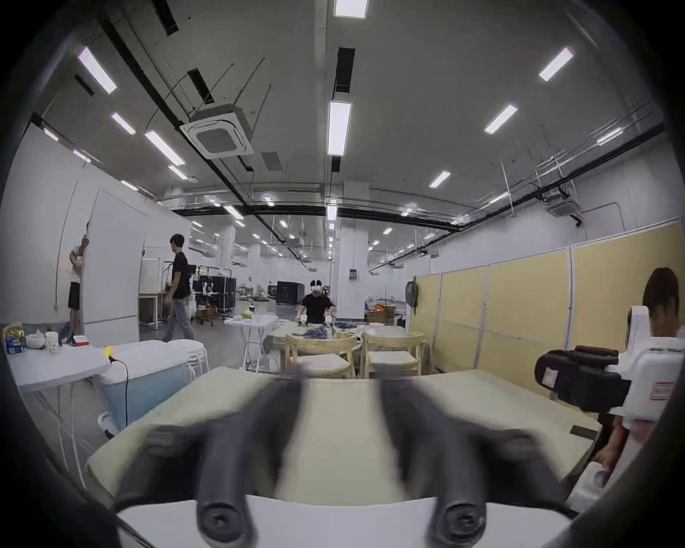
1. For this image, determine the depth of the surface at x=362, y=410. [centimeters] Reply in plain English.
Along the camera's viewing axis, the surface at x=362, y=410 is 86.0cm out.
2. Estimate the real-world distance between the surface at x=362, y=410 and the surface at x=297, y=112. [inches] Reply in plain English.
Between the surface at x=362, y=410 and the surface at x=297, y=112, the distance is 224.9in.
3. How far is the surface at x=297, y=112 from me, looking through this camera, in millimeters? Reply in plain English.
Along the camera's viewing axis, the surface at x=297, y=112 is 3878mm out.
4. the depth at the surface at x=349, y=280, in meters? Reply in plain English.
The camera sees the surface at x=349, y=280 at a depth of 7.180m.
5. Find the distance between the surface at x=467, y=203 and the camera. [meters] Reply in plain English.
Seen from the camera, the surface at x=467, y=203 lies at a depth of 7.724m.
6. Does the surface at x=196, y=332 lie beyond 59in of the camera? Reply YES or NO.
YES
